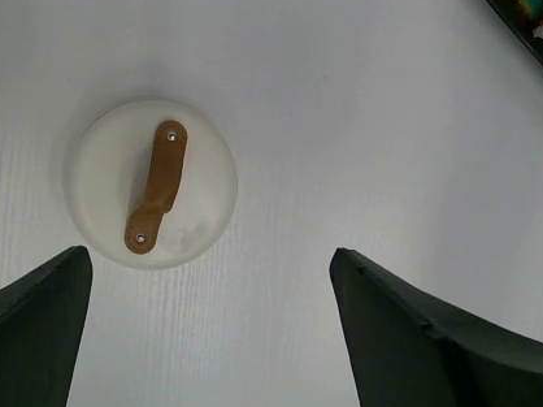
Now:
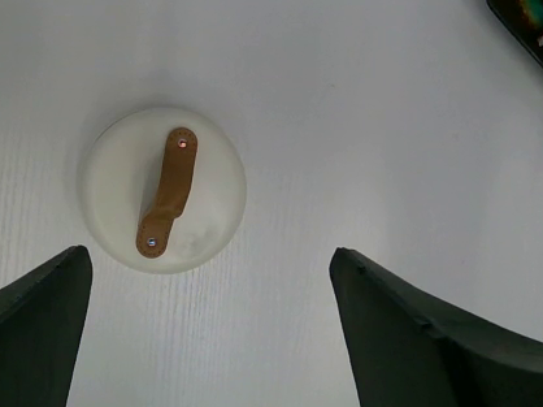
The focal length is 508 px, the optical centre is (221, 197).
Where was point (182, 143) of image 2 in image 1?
[171, 136]
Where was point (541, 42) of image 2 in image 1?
[535, 33]
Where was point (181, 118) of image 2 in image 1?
[170, 111]
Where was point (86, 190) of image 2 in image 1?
[73, 185]
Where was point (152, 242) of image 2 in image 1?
[141, 238]
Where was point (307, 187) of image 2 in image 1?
[299, 181]
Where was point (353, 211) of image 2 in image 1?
[346, 205]
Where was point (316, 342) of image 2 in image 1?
[308, 337]
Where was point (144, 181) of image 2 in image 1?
[133, 175]
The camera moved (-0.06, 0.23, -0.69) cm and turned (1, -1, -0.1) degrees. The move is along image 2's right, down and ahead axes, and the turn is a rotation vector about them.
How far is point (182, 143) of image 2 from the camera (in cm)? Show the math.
Match in image 1: (171, 136)
Lens distortion: small
Without the rotation = (171, 136) rotated by (-1, 1, 0.1) degrees = (180, 145)
Parallax in x = 180 - 182 = -2 px, too small to triangulate
Estimated depth ≈ 31.0 cm
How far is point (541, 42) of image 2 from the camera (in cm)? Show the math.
Match in image 1: (535, 33)
Lens distortion: small
Without the rotation = (535, 33) rotated by (-1, 1, 0.1) degrees = (546, 42)
Parallax in x = 546 - 541 = 5 px, too small to triangulate
Estimated depth ≈ 35.6 cm
